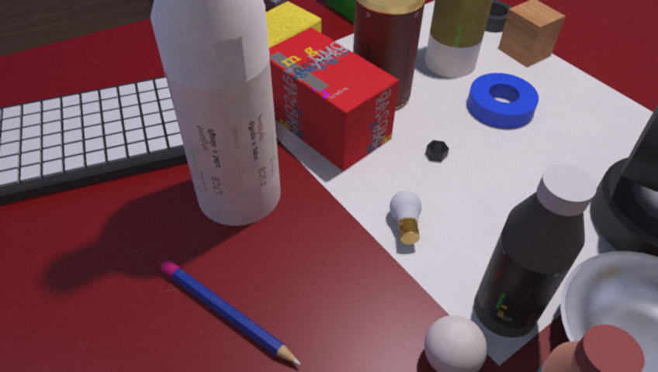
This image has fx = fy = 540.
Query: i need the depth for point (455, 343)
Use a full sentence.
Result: From the lens, point (455, 343) is about 36.1 cm away.
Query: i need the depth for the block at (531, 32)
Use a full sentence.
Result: From the lens, the block at (531, 32) is about 61.1 cm away.
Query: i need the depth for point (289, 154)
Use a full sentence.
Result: From the lens, point (289, 154) is about 53.7 cm away.
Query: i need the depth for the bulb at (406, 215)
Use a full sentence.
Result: From the lens, the bulb at (406, 215) is about 45.7 cm away.
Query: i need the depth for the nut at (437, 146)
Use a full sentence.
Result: From the lens, the nut at (437, 146) is about 54.0 cm away.
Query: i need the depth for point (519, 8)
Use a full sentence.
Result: From the lens, point (519, 8) is about 62.5 cm away.
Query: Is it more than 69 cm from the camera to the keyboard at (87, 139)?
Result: no
